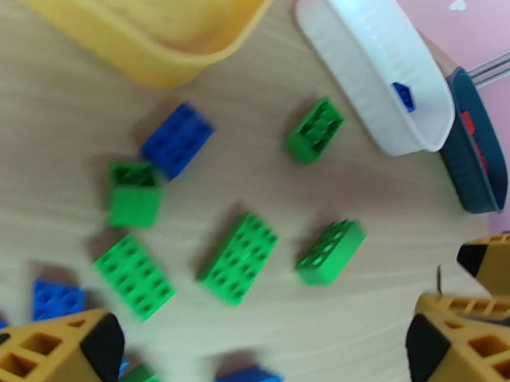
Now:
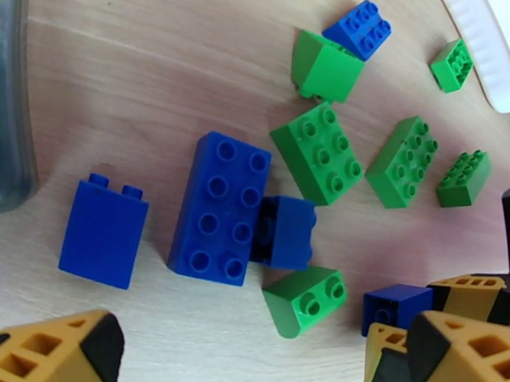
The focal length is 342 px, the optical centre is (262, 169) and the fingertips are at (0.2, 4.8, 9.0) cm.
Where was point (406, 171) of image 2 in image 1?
[231, 275]
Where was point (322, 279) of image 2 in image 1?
out of view
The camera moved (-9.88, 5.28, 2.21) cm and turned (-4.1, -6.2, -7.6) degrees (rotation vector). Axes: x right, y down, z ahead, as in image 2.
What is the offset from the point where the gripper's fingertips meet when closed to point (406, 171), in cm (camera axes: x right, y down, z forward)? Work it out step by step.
Same point in image 1: (231, 275)
Lens distortion: too large to triangulate
Depth by eye ≈ 20.9 cm
Right of the camera ≈ 9.5 cm
Down from the camera ≈ 0.1 cm
From the fingertips = (right, down, depth) − fingertips = (9.5, 0.1, 20.9) − (0.2, 4.8, 9.0) = (9.3, -4.7, 11.9) cm
Between the fingers? no
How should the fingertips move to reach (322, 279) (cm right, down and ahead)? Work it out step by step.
Same point in image 1: out of view, so can't triangulate
Depth by eye ≈ 15.7 cm
Right of the camera ≈ 2.9 cm
Down from the camera ≈ 5.3 cm
From the fingertips = (right, down, depth) − fingertips = (2.9, 5.3, 15.7) − (0.2, 4.8, 9.0) = (2.7, 0.5, 6.7) cm
Between the fingers? no
